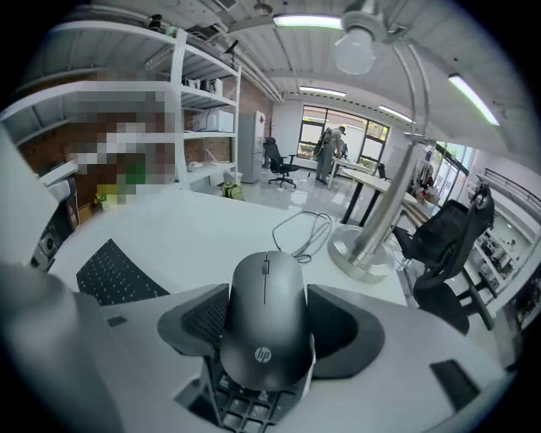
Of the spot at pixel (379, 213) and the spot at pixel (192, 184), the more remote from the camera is the spot at pixel (192, 184).
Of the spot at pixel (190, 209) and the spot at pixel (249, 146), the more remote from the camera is the spot at pixel (249, 146).
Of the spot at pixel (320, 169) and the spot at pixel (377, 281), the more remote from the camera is the spot at pixel (320, 169).
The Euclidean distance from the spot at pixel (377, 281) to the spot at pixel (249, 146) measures 2.8 metres.
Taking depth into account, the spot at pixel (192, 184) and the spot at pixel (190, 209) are 1.8 metres apart.
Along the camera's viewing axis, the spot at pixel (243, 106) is 2.4 metres out.
